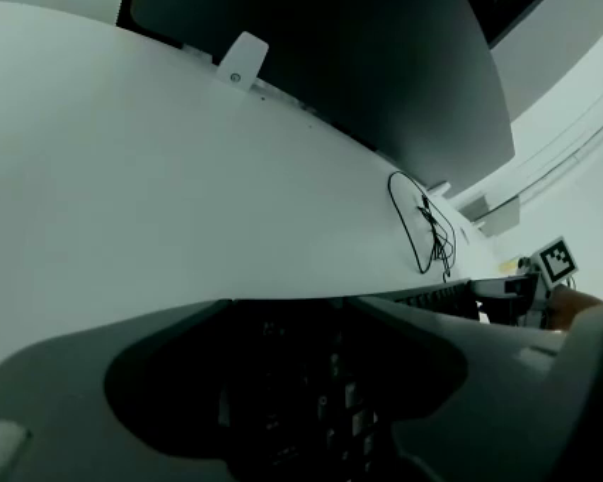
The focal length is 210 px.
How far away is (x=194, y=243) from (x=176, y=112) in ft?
0.37

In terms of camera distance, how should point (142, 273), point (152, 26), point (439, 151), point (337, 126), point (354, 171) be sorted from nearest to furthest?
point (142, 273) < point (152, 26) < point (354, 171) < point (337, 126) < point (439, 151)

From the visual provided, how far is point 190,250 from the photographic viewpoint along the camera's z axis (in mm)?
112

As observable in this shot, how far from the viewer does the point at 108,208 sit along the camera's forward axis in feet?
0.29

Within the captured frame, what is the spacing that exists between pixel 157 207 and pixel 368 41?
0.27 meters

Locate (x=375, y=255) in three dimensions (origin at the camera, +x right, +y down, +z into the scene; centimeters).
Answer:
(7.9, 1.7, 22.7)

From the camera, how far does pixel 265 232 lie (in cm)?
14.9

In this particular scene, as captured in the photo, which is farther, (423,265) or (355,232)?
(423,265)

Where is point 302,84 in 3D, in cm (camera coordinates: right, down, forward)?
(0.3, -18.8, 21.4)

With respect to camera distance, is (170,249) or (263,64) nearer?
(170,249)

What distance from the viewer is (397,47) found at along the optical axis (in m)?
0.18

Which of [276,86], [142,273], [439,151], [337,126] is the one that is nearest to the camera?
[142,273]

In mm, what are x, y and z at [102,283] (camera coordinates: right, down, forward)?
(-91, 24, 78)

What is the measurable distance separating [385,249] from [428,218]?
0.19 m

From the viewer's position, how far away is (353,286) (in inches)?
7.28

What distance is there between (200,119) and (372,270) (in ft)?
0.70

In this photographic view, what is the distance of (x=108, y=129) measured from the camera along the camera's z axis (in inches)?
3.75

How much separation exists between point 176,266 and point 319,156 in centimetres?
19.7

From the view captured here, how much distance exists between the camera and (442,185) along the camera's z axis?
492 mm

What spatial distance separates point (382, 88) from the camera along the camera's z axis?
230 mm

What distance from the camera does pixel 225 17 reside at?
0.13 meters

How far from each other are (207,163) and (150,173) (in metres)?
0.04

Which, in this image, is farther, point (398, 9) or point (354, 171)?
point (354, 171)
